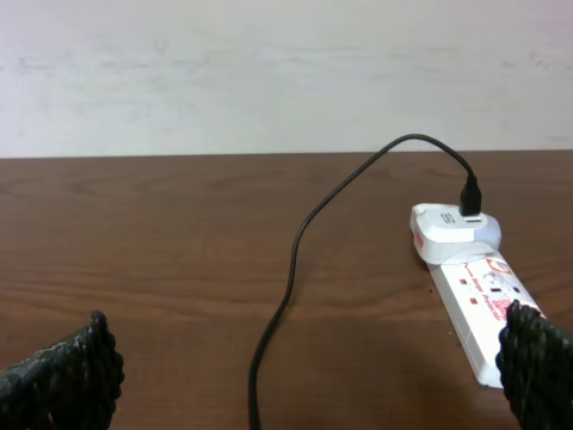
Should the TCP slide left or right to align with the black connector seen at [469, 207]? right
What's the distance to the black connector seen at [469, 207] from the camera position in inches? 13
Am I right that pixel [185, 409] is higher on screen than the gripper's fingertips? no
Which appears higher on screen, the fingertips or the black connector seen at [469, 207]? the black connector seen at [469, 207]
